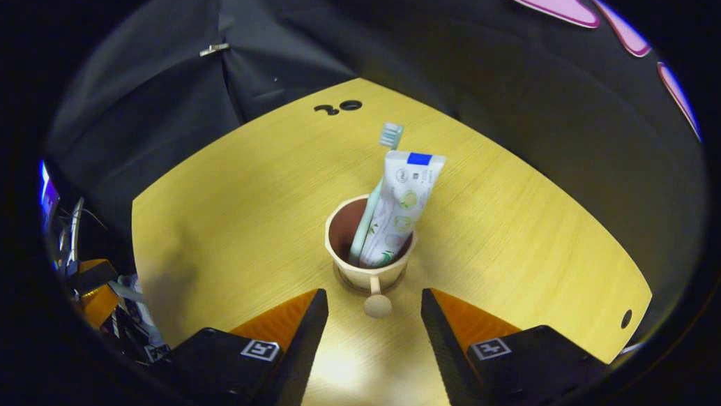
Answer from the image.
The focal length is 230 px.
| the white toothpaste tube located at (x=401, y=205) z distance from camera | 15 centimetres |
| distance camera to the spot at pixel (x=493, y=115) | 32 centimetres |
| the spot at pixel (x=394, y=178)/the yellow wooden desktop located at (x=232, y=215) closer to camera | the spot at pixel (x=394, y=178) |
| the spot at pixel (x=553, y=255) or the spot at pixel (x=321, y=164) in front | the spot at pixel (x=553, y=255) |
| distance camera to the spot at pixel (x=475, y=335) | 8 centimetres |
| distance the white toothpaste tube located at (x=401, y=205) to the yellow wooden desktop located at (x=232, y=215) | 31 centimetres |
